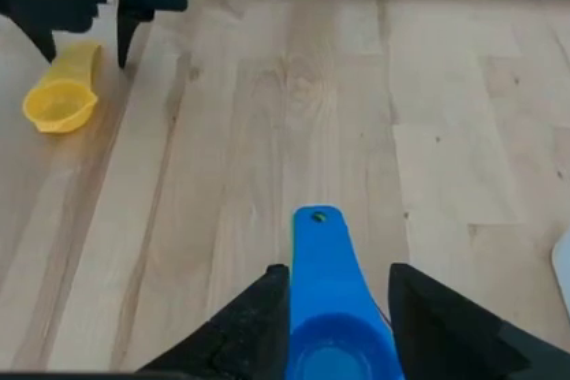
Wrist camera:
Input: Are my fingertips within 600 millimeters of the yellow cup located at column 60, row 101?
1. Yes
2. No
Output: 1
